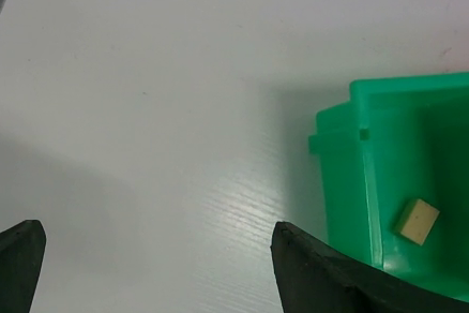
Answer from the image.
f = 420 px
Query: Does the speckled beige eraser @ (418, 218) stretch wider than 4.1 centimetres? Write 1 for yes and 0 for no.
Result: 0
